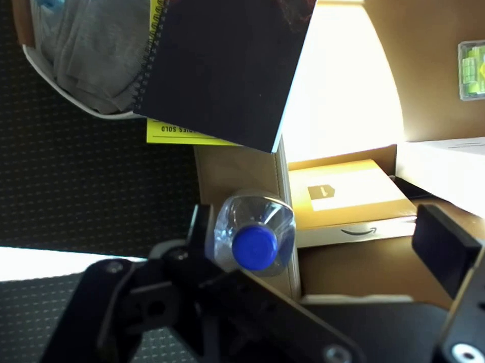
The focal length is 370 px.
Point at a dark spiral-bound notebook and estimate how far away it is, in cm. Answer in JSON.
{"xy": [214, 79], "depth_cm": 38.4}
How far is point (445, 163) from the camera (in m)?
0.588
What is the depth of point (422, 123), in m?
0.654
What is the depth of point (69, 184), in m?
1.094
